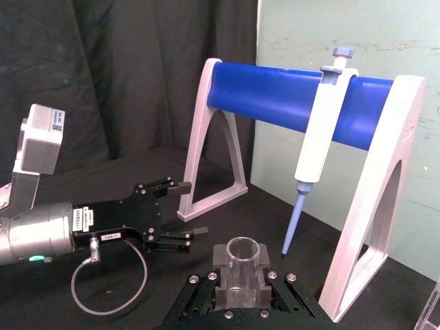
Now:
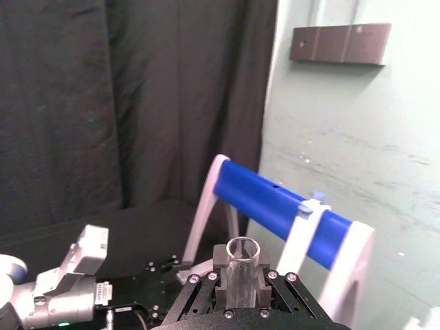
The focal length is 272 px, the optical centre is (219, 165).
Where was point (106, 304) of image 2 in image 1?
[87, 230]
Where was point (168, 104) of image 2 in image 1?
[145, 32]
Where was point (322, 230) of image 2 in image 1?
[351, 103]
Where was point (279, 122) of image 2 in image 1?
[274, 47]
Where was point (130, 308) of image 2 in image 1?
[119, 234]
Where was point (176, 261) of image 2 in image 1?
[171, 183]
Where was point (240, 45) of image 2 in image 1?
out of view
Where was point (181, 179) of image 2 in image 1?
[172, 124]
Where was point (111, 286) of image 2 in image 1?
[91, 211]
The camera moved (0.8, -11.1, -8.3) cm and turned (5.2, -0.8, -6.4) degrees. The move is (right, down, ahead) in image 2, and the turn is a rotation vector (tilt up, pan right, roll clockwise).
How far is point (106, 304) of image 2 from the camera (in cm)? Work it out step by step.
Match in image 1: (87, 230)
Lens distortion: small
With the camera's turn undone = (87, 230) rotated by (-5.2, 0.8, 6.4) degrees = (81, 241)
Parallax in y = 241 − 304 = -63 px
Pixels from centre = 241 − 165 = 76 px
Depth = (focal length × move down − pixels from centre × move ahead) / parallax = (272 × (-11.1) − 76 × (-8.3)) / (-63) = (-3019.2 − (-630.8)) / (-63) = -2388.4 / (-63) = 37.9 cm
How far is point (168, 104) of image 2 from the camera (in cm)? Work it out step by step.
Match in image 1: (145, 32)
Lens distortion: small
With the camera's turn undone = (145, 32) rotated by (-5.2, 0.8, 6.4) degrees = (165, 55)
Parallax in y = 55 − 104 = -49 px
Pixels from centre = 55 − 165 = -110 px
Depth = (focal length × move down − pixels from centre × move ahead) / parallax = (272 × (-11.1) − (-110) × (-8.3)) / (-49) = (-3019.2 − 913) / (-49) = -3932.2 / (-49) = 80.2 cm
